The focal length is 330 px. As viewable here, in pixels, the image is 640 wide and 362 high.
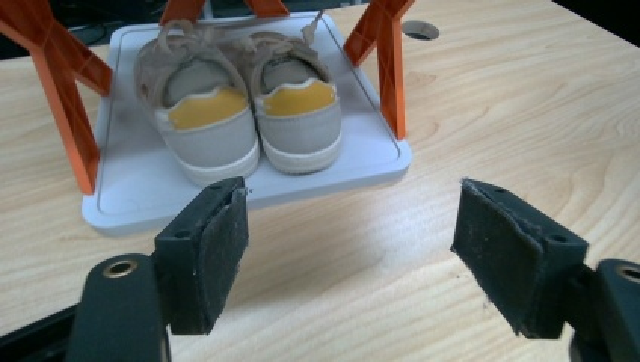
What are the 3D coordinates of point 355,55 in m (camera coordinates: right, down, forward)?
(0.035, -0.127, 0.329)

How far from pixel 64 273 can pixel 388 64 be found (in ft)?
0.88

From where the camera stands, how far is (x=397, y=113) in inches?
10.47

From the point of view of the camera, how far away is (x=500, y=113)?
1.055 ft

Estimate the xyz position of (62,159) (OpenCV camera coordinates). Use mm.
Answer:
(-199, -17, 252)

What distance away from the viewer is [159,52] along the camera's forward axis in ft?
0.75

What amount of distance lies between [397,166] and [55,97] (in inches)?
9.20

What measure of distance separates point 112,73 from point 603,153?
0.46 metres

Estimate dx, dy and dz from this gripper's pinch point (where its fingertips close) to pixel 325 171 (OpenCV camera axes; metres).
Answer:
(-0.006, -0.015, 0.137)

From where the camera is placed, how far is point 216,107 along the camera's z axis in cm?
19.9

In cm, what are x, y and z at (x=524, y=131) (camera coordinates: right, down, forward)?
(19.3, -4.7, 30.7)

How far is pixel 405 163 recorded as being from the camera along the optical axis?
0.844 feet

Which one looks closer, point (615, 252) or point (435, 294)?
point (435, 294)

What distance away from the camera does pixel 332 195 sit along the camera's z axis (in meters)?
0.25

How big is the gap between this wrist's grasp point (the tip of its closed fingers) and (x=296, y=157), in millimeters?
119

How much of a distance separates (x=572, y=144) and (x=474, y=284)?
0.619 ft

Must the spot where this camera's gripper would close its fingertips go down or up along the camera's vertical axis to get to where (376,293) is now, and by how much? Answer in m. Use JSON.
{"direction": "down", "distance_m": 0.063}

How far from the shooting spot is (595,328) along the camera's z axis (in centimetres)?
6.0

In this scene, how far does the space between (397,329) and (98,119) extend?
27.5 centimetres

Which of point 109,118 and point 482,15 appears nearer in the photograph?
point 109,118

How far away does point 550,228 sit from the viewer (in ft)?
0.23

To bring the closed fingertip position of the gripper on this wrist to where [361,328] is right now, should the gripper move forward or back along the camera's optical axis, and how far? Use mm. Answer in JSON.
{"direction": "forward", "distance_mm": 79}

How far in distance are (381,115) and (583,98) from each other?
0.765ft

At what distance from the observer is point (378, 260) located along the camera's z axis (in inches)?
8.65

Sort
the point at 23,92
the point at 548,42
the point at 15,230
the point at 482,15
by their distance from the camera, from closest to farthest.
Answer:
the point at 15,230 → the point at 23,92 → the point at 548,42 → the point at 482,15

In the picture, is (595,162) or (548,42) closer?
(595,162)

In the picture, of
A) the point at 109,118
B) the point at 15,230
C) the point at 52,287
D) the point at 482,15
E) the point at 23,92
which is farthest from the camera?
the point at 482,15
